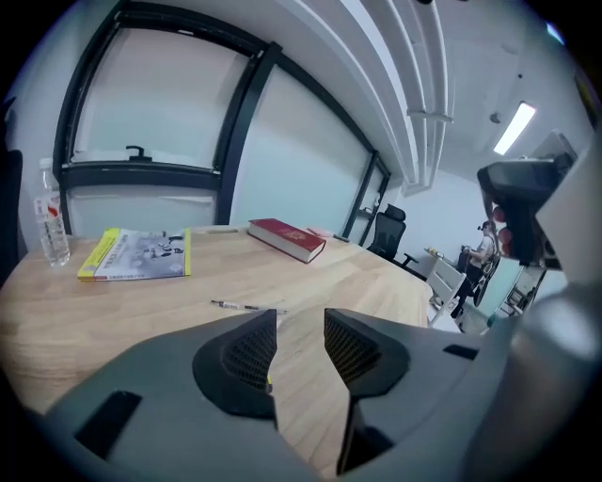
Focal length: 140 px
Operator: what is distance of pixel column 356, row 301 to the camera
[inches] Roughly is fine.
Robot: I'd estimate 13 in.
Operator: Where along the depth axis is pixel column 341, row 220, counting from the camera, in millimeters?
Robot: The camera is 1926 mm from pixel column 341, row 220.
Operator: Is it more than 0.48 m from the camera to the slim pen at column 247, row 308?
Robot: No
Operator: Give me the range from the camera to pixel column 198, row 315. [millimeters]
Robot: 185 mm or so.
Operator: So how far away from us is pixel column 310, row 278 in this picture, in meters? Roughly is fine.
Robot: Maybe 0.39 m.
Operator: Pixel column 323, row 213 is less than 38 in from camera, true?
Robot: No
